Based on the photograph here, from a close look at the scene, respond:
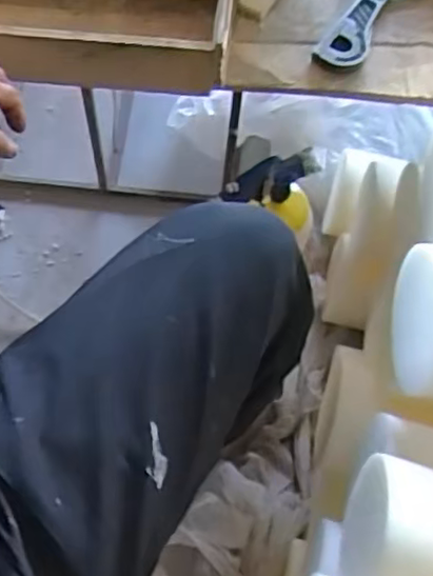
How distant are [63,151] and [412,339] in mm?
915

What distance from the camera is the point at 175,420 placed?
0.415 meters

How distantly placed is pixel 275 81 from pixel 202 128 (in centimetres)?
39.3

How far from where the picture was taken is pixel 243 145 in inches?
45.54

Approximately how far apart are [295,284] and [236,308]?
0.067 m

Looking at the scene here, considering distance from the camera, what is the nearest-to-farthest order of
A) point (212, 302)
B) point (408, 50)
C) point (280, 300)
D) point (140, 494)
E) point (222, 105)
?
point (140, 494)
point (212, 302)
point (280, 300)
point (408, 50)
point (222, 105)

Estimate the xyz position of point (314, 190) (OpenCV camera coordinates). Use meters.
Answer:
(0.162, -0.162, 1.138)

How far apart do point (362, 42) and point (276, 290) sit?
429mm

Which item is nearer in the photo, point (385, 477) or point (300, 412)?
point (385, 477)

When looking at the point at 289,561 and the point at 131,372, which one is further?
the point at 289,561

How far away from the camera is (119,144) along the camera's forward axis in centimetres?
115.2

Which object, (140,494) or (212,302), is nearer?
(140,494)

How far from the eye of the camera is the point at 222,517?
0.825 m

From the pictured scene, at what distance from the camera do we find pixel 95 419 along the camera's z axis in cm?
40.5

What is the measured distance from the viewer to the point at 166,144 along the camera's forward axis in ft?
3.844

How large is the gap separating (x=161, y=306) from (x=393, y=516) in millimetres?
222

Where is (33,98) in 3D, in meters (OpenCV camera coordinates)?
(-0.322, -0.333, 1.184)

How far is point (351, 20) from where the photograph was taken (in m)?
0.781

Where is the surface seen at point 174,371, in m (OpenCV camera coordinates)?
(-0.026, 0.051, 0.423)

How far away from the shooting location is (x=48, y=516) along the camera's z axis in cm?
37.1

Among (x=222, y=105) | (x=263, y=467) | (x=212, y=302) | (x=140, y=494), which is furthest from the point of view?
(x=222, y=105)

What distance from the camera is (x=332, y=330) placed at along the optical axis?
39.09 inches

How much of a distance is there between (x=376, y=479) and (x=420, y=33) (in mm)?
540
